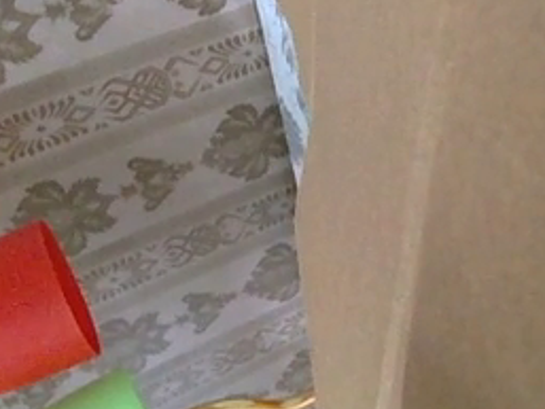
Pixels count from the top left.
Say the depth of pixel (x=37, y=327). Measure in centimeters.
That's 44.8 cm.
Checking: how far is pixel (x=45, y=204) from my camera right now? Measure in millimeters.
Around 567 mm.
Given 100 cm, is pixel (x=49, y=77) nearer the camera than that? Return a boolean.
true
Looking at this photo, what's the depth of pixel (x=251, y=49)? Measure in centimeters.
Around 55.6 cm.
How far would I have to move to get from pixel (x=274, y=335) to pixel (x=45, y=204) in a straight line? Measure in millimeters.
My estimate is 256 mm.
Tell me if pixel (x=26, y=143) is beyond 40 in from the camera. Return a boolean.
false
